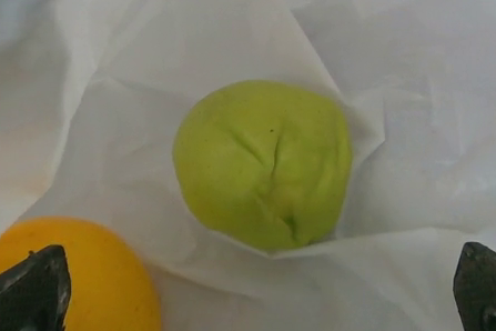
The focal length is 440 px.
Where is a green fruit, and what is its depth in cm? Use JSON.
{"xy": [263, 164], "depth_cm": 15.4}
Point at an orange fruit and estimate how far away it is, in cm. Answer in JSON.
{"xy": [110, 299], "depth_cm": 14.2}
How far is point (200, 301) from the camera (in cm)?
18.7
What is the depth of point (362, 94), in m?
0.23
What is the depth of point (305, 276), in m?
0.18
